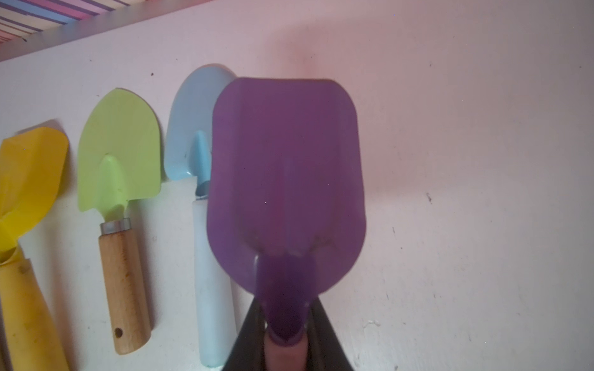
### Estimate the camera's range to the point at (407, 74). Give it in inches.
6

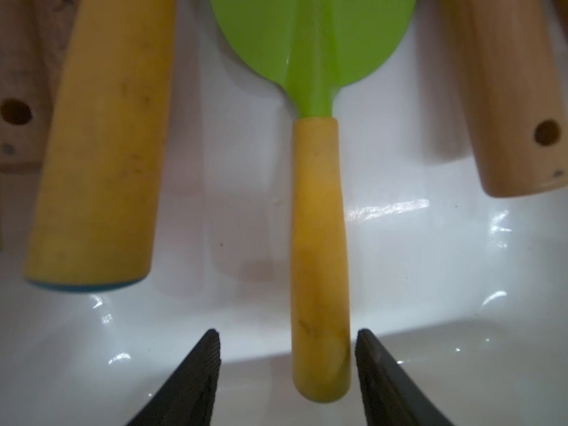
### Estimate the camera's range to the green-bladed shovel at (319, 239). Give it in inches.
3

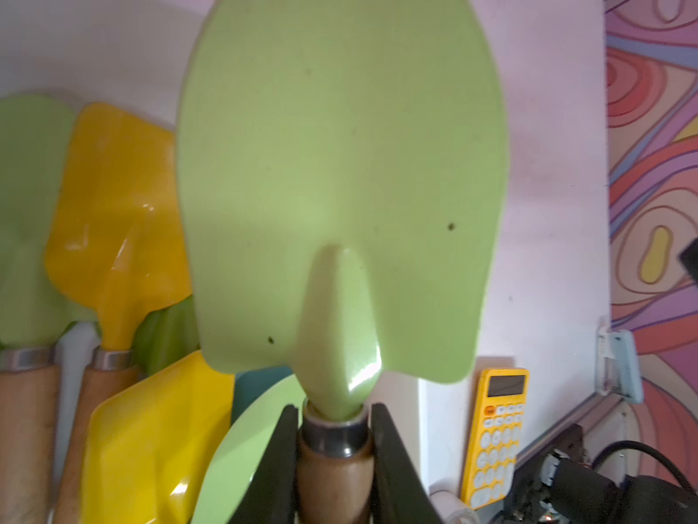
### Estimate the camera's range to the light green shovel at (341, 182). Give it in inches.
2

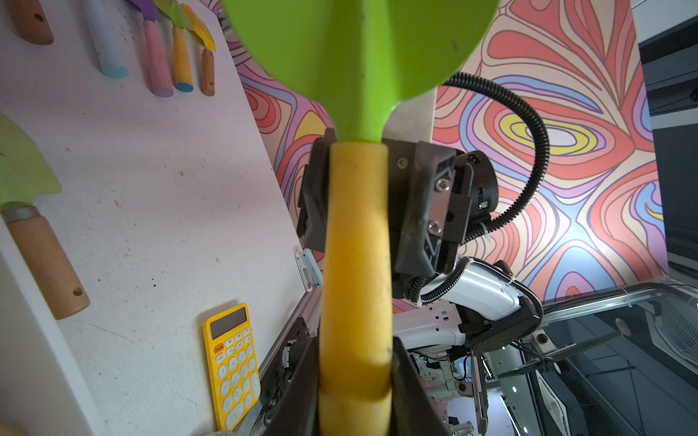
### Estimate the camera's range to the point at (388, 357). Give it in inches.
3

